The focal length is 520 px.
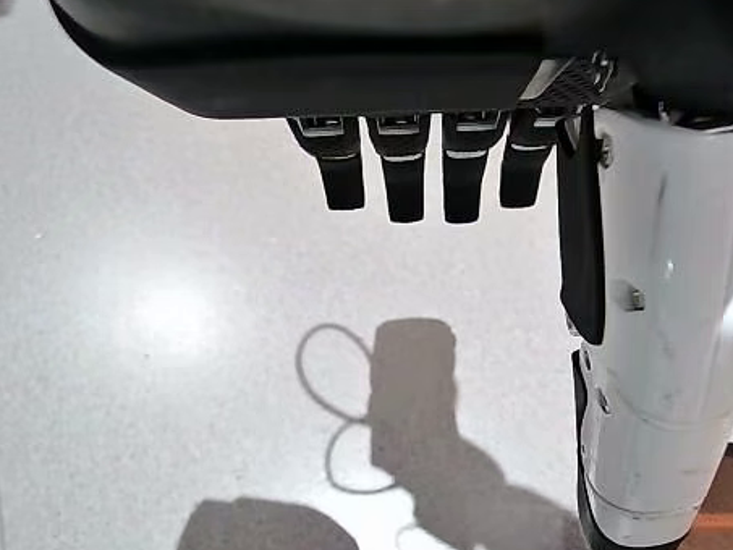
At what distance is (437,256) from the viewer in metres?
0.579

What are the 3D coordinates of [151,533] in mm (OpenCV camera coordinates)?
(-185, 225, 490)

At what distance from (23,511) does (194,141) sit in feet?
1.347

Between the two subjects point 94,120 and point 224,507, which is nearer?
point 224,507

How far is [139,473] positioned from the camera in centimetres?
51.0

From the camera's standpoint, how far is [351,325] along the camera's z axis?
0.552 m

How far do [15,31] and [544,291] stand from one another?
0.750 metres

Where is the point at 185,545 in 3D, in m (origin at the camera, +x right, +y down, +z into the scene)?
(-0.154, 0.234, 0.483)

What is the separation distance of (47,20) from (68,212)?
0.301 meters

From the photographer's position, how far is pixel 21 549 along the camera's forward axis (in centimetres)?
49.8

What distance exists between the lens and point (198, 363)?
0.548 meters

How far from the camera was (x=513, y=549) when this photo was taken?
45.8cm

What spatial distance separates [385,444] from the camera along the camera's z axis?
0.502 meters

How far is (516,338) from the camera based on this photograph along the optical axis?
0.535 meters

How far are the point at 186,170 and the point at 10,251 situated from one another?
199mm

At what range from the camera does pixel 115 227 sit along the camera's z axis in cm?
61.6

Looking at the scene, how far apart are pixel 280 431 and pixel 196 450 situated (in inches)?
3.04

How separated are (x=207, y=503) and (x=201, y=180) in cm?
34.8

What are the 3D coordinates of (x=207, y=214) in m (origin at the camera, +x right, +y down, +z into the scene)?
(-0.177, -0.069, 0.616)

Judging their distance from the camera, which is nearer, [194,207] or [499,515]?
[499,515]

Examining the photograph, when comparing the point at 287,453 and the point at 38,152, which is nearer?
the point at 287,453
